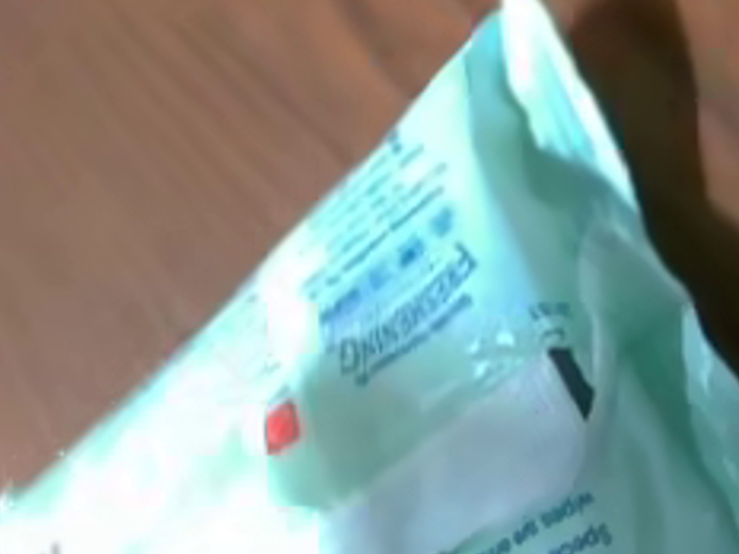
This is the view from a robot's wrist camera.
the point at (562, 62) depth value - 0.113 m
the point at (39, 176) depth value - 0.193 m
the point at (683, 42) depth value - 0.113 m
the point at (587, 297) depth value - 0.104 m
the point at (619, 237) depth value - 0.106 m
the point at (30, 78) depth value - 0.199 m
